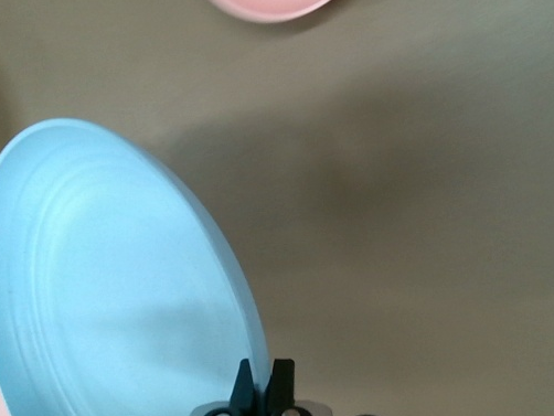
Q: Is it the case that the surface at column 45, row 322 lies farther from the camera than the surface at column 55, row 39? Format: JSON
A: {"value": false}
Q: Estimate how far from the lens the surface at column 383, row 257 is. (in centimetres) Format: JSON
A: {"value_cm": 36.8}
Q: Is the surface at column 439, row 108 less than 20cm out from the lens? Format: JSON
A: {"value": false}
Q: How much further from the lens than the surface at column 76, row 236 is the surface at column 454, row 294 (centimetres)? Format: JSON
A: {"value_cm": 13.9}
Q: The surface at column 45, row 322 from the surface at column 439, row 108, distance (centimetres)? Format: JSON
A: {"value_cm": 29.8}
